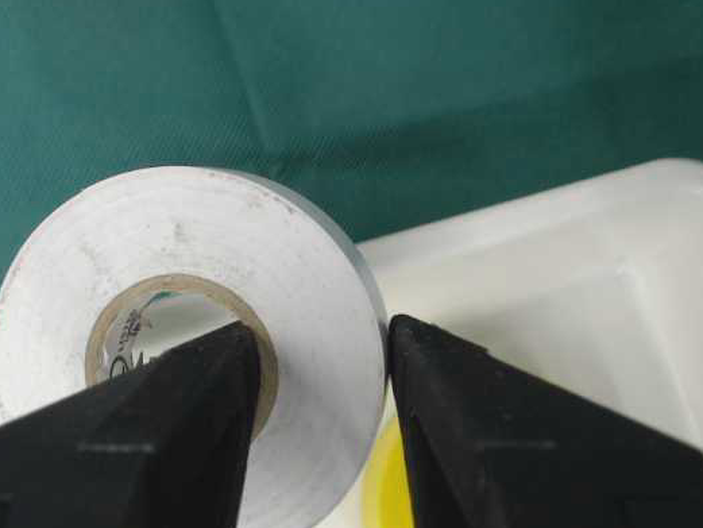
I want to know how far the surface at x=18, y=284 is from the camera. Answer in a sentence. Looking through the camera, the surface at x=18, y=284 is about 0.153 m away.
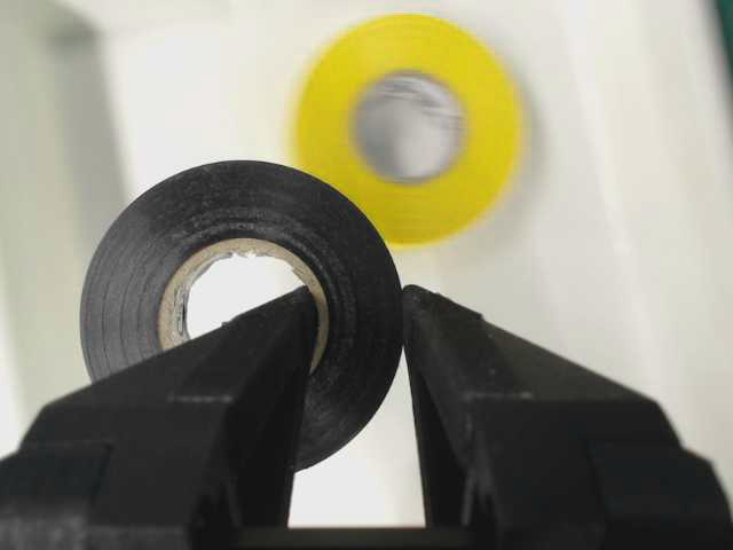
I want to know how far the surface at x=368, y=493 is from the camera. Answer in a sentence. Looking through the camera, the surface at x=368, y=493 is about 0.238 m away.
